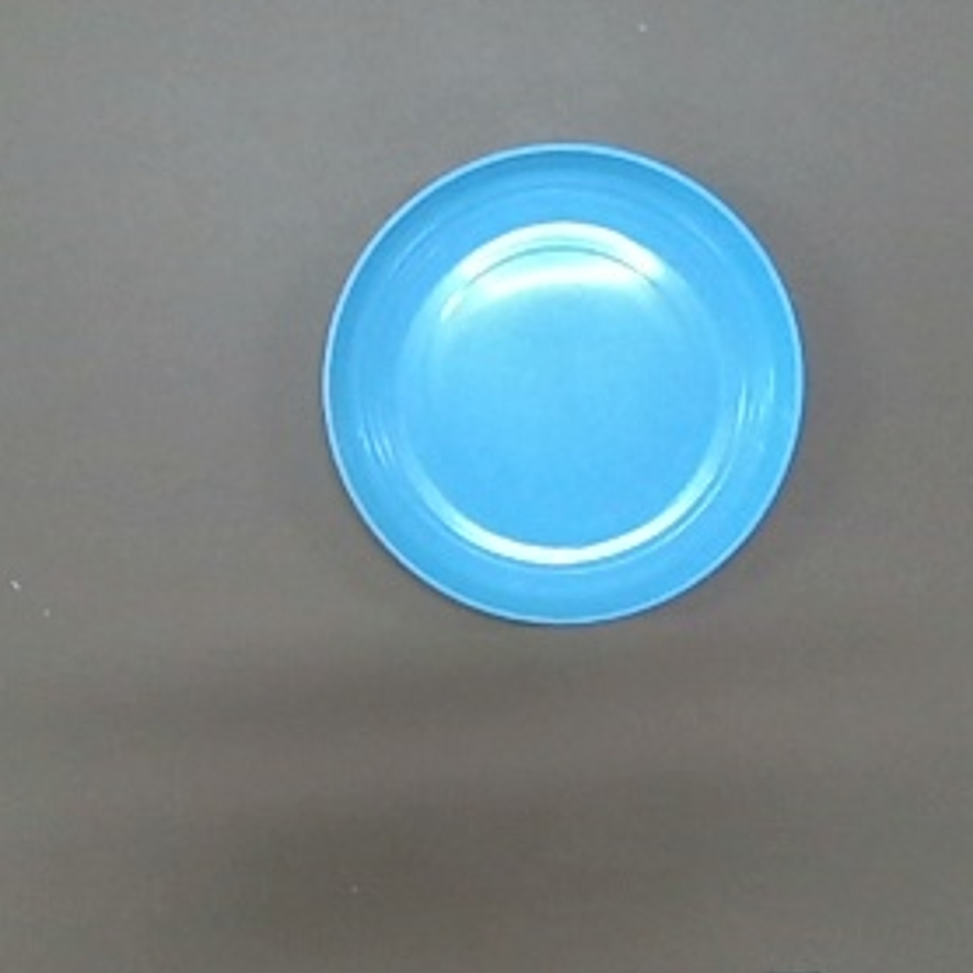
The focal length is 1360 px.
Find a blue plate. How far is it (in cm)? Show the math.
Location: (561, 358)
Opposite edges: (327, 385), (803, 385)
Size in pixels = 803 − 327 = 476 px
Real size ≈ 19.7 cm
Depth = focal length × real size ÷ size in pixels = 1360 × 19.7 ÷ 476 = 56.3 cm
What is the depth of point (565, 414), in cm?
57.8
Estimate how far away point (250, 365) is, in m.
0.583
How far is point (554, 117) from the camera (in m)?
0.572
